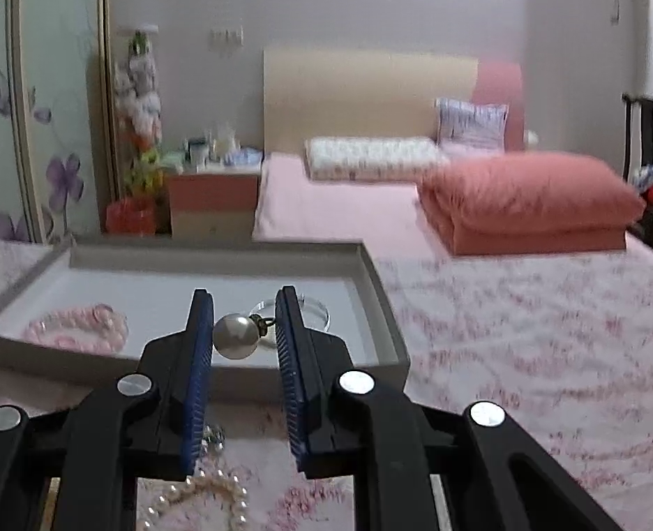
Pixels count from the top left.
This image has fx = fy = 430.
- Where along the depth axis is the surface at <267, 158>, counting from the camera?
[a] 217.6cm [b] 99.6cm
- a
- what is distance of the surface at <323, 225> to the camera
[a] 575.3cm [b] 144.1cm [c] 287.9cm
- b
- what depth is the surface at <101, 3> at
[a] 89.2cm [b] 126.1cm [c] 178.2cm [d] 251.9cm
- c
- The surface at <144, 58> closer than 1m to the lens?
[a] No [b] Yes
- a
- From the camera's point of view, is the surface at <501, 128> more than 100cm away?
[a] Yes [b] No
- a
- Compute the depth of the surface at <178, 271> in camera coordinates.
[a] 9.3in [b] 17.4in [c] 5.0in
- b
